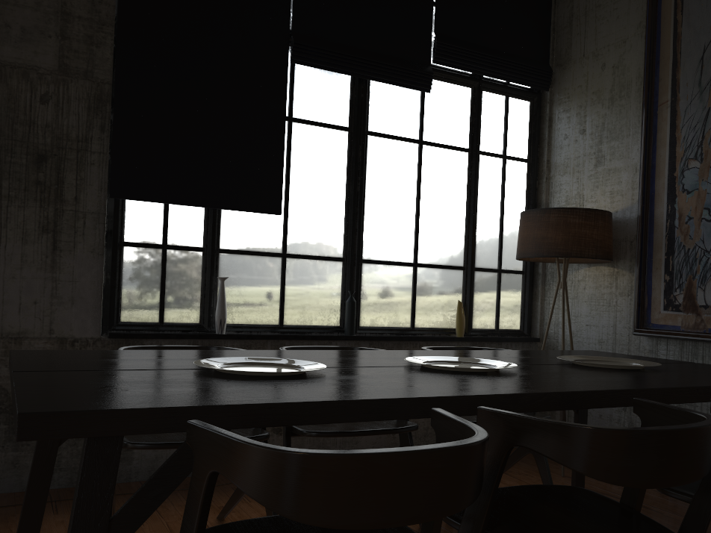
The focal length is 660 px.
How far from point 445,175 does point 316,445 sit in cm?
252

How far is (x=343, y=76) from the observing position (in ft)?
17.4

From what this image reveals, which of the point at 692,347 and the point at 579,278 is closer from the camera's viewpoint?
the point at 692,347

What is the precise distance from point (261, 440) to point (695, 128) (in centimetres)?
381

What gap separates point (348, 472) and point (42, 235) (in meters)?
3.46

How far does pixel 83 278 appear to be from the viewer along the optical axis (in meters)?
4.26

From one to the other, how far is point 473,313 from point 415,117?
177 cm

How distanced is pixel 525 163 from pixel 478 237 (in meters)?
0.89

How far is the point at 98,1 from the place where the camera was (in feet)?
14.2

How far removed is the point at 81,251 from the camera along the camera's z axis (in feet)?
14.0

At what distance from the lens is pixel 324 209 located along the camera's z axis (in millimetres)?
5198

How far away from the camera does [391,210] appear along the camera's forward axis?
549 cm

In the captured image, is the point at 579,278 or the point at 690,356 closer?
the point at 690,356

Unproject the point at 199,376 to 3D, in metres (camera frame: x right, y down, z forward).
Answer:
(-0.56, 0.39, 2.35)

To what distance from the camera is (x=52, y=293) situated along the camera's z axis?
4.17 meters

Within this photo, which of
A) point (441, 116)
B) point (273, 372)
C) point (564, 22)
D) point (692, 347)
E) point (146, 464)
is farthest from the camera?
point (564, 22)

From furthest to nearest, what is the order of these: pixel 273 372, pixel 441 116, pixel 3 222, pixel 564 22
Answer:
pixel 564 22 → pixel 441 116 → pixel 3 222 → pixel 273 372

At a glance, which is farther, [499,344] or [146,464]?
[499,344]

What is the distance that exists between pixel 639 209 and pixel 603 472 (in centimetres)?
381

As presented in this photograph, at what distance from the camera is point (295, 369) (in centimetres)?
268

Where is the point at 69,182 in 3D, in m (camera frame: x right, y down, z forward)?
(-1.83, -0.53, 4.23)

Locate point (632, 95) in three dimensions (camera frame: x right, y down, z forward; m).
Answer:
(2.23, -1.37, 5.43)

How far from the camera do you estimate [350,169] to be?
530 centimetres
